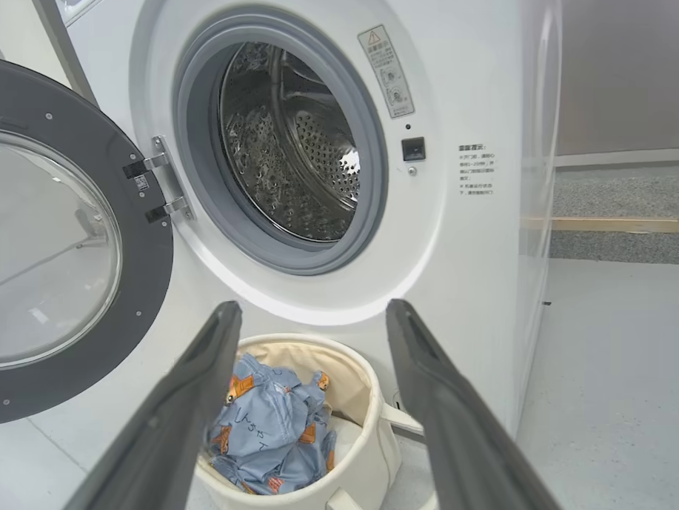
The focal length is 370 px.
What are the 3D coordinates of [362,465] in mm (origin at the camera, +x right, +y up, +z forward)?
(24, -230, 396)

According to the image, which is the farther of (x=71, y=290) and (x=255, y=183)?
(x=255, y=183)

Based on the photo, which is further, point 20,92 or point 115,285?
point 115,285

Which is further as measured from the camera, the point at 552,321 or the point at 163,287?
the point at 552,321

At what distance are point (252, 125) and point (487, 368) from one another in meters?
0.52

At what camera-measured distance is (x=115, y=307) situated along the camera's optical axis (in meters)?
0.53

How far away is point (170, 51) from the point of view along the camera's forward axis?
0.46 meters

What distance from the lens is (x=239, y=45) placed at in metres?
0.45

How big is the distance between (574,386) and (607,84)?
88.7 centimetres

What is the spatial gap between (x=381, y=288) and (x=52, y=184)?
17.91 inches

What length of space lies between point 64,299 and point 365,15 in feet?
1.71

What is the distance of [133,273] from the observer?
0.54 m

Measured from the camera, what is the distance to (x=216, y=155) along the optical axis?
22.82 inches

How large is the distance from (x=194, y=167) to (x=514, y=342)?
50.7 cm

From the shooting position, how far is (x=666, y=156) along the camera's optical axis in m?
1.05

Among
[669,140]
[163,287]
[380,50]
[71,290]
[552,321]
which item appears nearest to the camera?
[380,50]

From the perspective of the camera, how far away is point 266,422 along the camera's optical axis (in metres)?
0.44

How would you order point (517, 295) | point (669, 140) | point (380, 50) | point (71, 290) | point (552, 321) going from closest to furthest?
point (380, 50) → point (517, 295) → point (71, 290) → point (552, 321) → point (669, 140)

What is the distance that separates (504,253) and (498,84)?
156 millimetres

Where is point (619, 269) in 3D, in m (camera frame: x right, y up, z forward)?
(0.674, -0.035, 0.911)

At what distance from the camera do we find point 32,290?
1.475ft

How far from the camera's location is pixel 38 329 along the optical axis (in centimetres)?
46.4

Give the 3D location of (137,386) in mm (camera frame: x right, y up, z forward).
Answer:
(-513, -334, 880)
